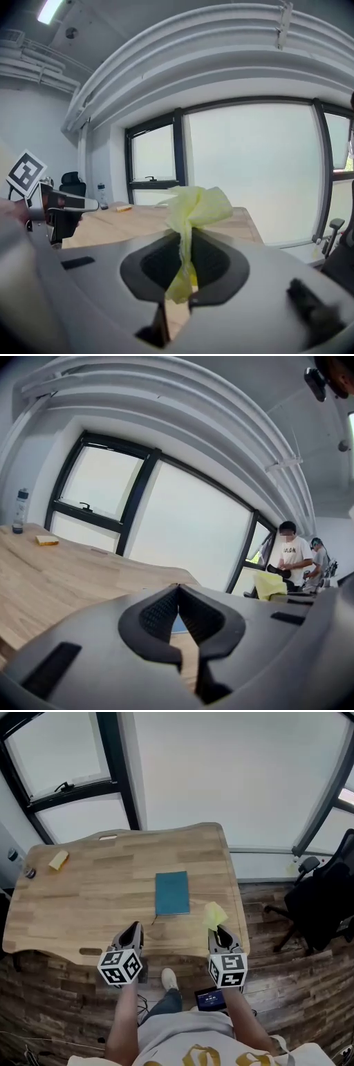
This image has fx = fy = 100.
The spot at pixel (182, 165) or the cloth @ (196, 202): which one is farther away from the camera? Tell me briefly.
Farther: the spot at pixel (182, 165)
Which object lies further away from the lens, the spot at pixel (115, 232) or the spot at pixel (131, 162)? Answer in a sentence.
The spot at pixel (131, 162) is deeper.
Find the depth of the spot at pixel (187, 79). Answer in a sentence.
It's roughly 0.783 m from the lens.
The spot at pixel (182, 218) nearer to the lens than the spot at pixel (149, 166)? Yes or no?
yes
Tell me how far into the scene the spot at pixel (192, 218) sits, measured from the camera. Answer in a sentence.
The depth is 0.098 m.
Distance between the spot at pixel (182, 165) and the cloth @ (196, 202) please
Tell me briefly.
Close to 1.032 m.
